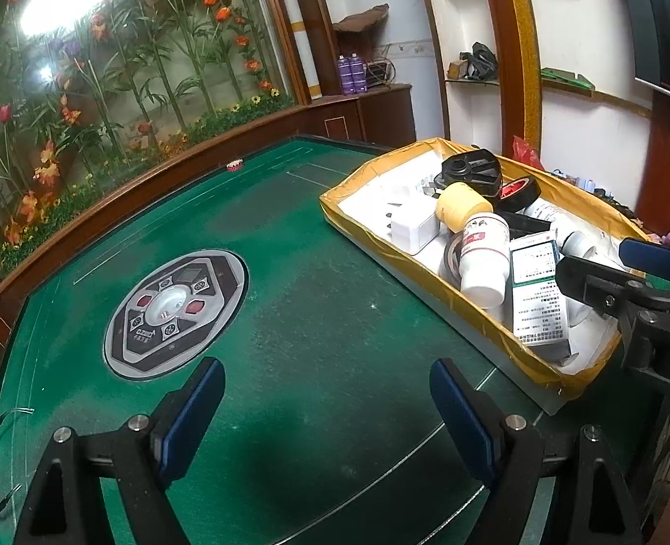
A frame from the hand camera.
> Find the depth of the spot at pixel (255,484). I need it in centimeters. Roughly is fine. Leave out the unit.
13
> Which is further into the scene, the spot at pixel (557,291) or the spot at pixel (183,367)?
spot at pixel (183,367)
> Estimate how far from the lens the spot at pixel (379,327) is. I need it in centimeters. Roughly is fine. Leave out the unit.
21
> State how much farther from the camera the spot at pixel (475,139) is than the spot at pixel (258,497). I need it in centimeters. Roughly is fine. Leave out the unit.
101
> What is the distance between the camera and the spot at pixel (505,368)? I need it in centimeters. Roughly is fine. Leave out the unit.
15
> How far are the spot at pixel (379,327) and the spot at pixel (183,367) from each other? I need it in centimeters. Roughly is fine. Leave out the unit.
15
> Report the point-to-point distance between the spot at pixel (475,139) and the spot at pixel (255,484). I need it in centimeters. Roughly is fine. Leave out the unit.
140
